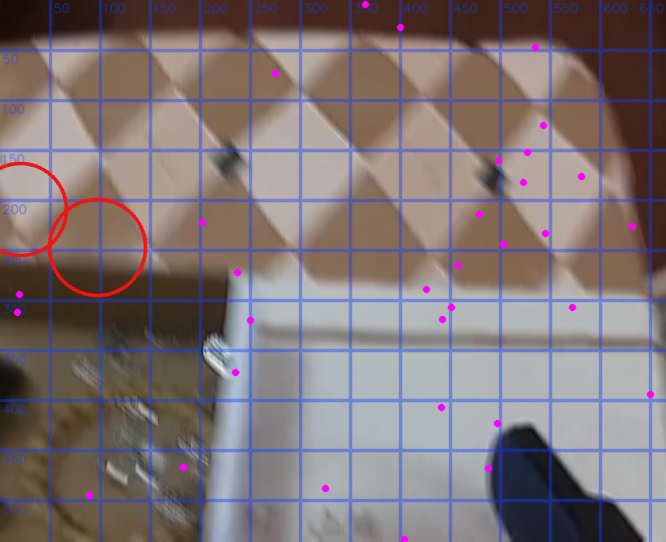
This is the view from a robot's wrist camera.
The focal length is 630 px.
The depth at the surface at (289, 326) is two hundred fifty-one millimetres.
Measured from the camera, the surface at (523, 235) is two hundred seventy-three millimetres away.
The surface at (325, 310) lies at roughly two hundred fifty-five millimetres from the camera.
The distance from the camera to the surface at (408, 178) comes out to two hundred seventy-eight millimetres.
